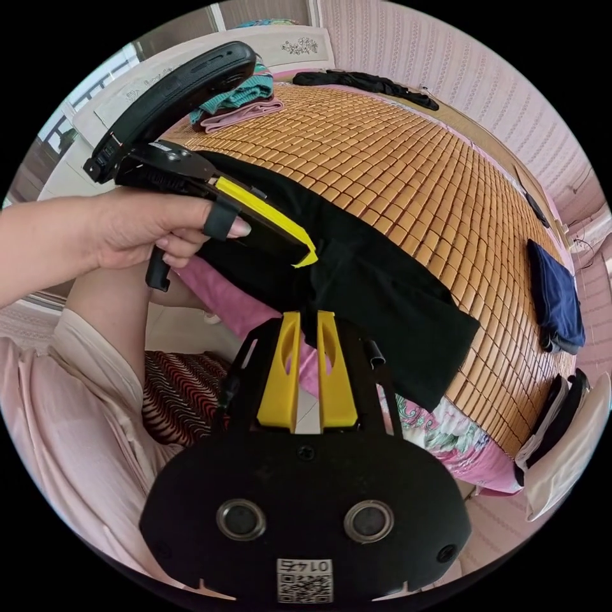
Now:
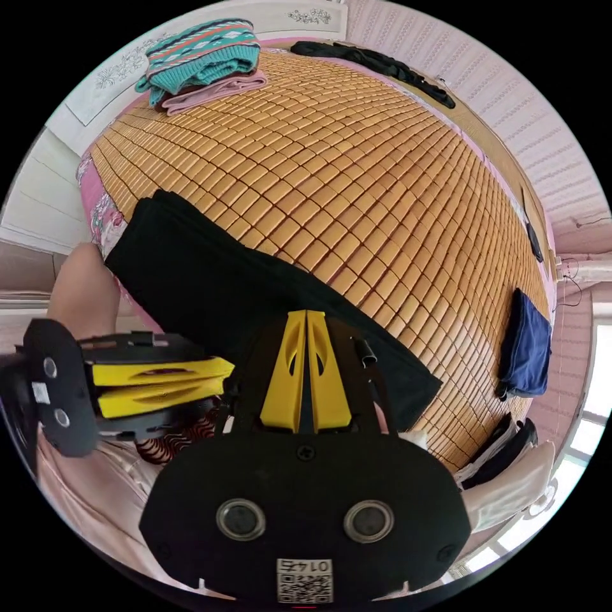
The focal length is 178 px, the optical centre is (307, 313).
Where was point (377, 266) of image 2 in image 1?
[394, 209]
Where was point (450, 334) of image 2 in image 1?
[477, 266]
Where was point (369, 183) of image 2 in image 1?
[375, 162]
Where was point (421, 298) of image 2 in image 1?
[439, 233]
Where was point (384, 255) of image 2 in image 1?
[398, 202]
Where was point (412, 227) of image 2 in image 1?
[417, 187]
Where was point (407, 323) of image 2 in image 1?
[433, 251]
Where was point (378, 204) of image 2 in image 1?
[385, 173]
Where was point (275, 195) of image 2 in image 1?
[305, 170]
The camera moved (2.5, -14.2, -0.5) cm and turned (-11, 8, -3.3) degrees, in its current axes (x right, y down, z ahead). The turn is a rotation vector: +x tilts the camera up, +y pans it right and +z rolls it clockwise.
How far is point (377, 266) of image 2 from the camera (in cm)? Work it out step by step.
Match in image 1: (394, 209)
Lens distortion: too large to triangulate
Estimated depth ≈ 22.9 cm
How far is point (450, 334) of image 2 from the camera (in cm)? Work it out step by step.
Match in image 1: (477, 266)
Lens distortion: too large to triangulate
Estimated depth ≈ 24.2 cm
